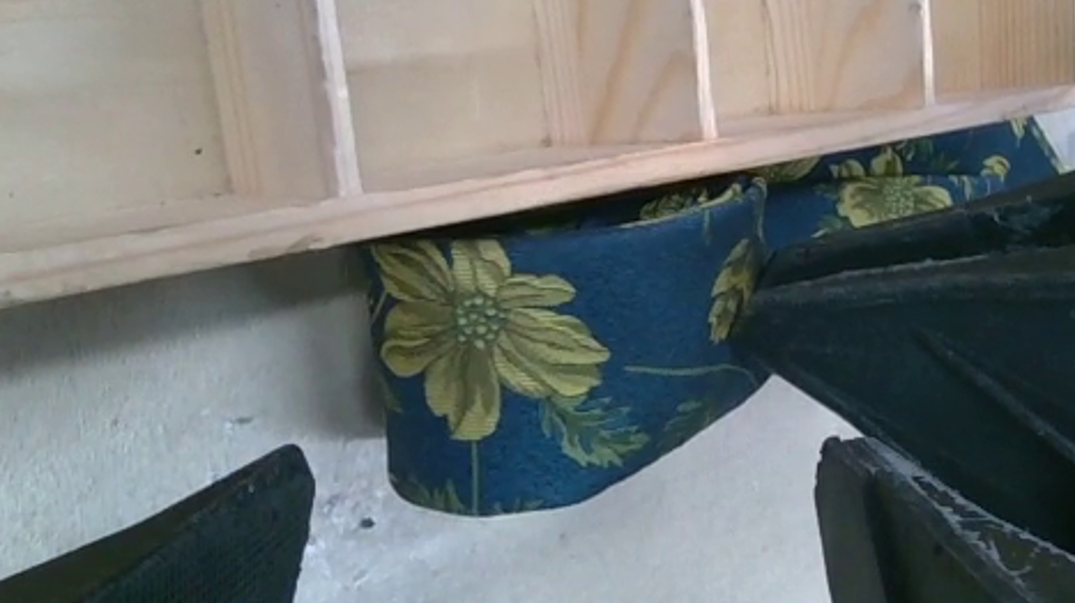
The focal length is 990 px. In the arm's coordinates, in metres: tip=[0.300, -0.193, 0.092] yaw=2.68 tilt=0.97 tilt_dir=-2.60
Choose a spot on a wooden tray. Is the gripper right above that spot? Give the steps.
Wooden tray: at (132, 8)
Spot straight below the gripper: (477, 430)
Offset right in the image ~ -0.044 m
Offset up in the image ~ 0.074 m
Image right, in the arm's axes = (cos(yaw), sin(yaw)) = (cos(2.68), sin(2.68)) = (-0.895, 0.445)
Image up, in the arm's axes = (-sin(yaw), cos(yaw)) = (-0.445, -0.895)
Move = offset right * image right + offset up * image up = -0.044 * (-0.895, 0.445) + 0.074 * (-0.445, -0.895) = (0.006, -0.086) m
Target = tip + move = (0.300, -0.193) + (0.006, -0.086) = (0.306, -0.279) m
Distance to move = sqrt(0.006**2 + (-0.086)**2) = 0.086 m
Lined up (within 0.02 m)? 0.086 >= 0.02, so no
